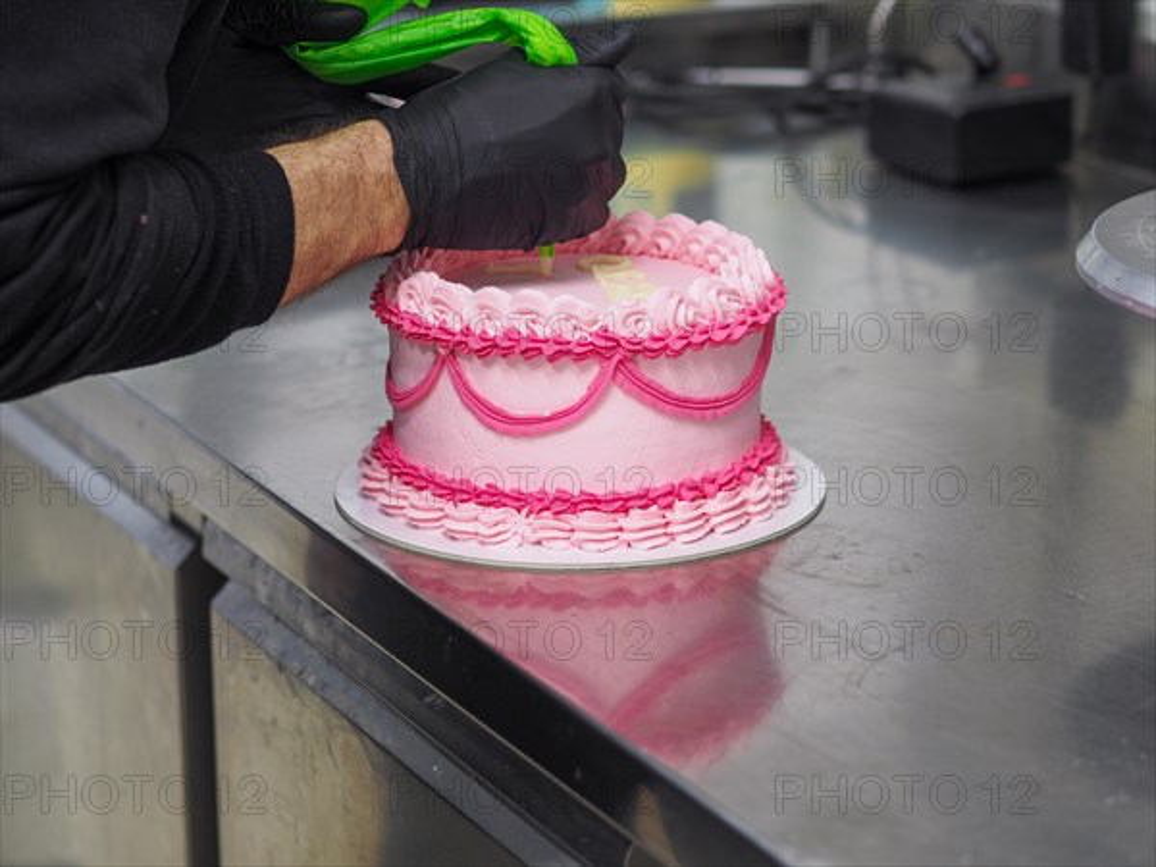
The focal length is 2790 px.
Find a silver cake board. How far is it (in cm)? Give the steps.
Position in the image: (580, 557)
Edges: (345, 519), (819, 507)
Size in the image = √((819 − 345)² + (519 − 507)²) = 474 px
Actual size ≈ 20.3 cm
Depth = focal length × actual size ÷ size in the image = 2790 × 20.3 ÷ 474 = 119.5 cm
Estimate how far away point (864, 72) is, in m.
1.96
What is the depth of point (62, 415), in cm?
148.8
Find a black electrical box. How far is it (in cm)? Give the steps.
Position in the image: (972, 126)
Edges: (867, 128), (1070, 124)
Size in the image = √((1070 − 867)² + (128 − 124)²) = 203 px
Actual size ≈ 12.5 cm
Depth = focal length × actual size ÷ size in the image = 2790 × 12.5 ÷ 203 = 171.8 cm
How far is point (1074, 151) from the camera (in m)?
1.78
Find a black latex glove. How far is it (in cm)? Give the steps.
Position in the image: (513, 151)
Edges: (409, 203), (623, 97)
Size in the image = √((623 − 409)² + (203 − 97)²) = 239 px
Actual size ≈ 10.3 cm
Depth = focal length × actual size ÷ size in the image = 2790 × 10.3 ÷ 239 = 120.2 cm
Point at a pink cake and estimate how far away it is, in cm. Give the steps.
Position in the image: (582, 392)
Edges: (394, 411), (763, 368)
Size in the image = √((763 − 394)² + (411 − 368)²) = 371 px
Actual size ≈ 15.7 cm
Depth = focal length × actual size ÷ size in the image = 2790 × 15.7 ÷ 371 = 118.1 cm
